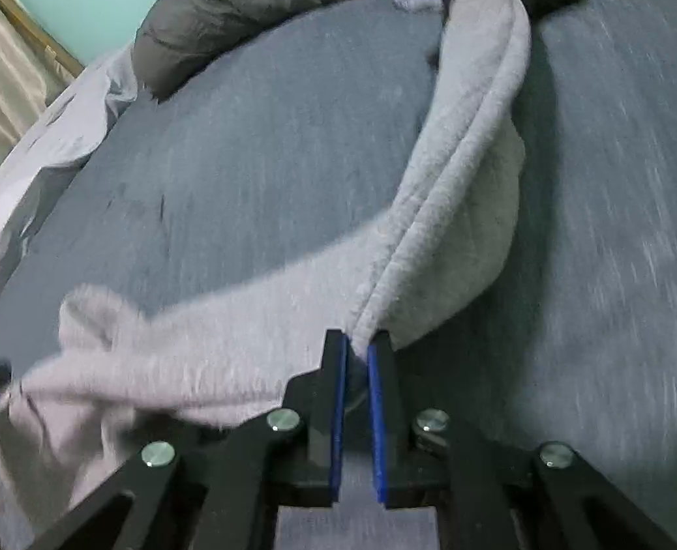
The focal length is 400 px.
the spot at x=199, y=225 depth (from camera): 16.9in
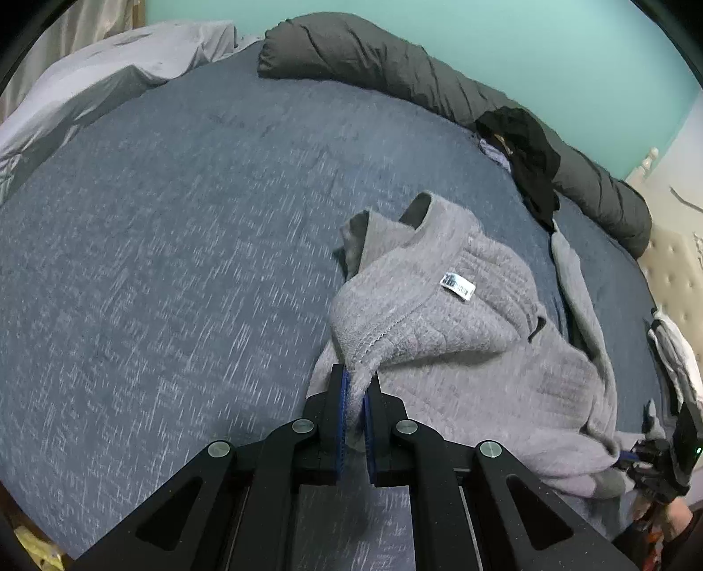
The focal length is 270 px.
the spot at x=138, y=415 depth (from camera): 5.4in
